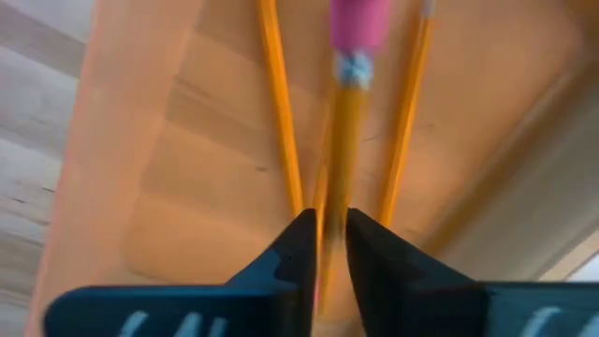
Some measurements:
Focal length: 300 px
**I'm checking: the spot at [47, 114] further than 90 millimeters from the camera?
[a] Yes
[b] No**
[a]

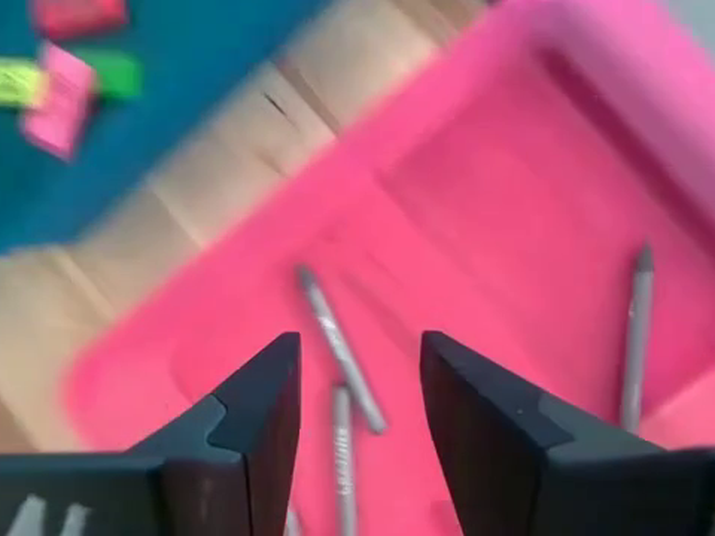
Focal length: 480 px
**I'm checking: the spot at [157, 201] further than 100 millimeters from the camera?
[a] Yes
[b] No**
[a]

